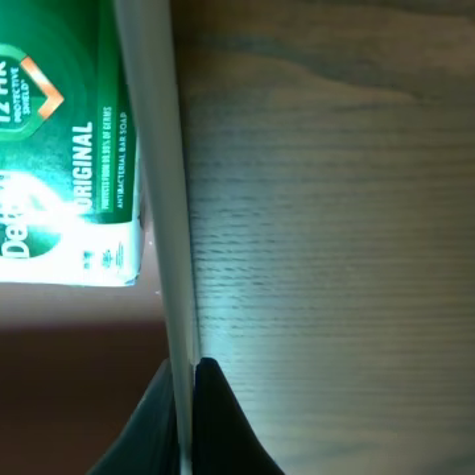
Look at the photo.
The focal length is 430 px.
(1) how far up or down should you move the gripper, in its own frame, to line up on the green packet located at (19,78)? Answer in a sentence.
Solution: Move the gripper 6.2 cm up.
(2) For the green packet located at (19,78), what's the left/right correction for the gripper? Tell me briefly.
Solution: Should be 4.3 cm left.
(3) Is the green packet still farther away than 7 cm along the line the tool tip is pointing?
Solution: no
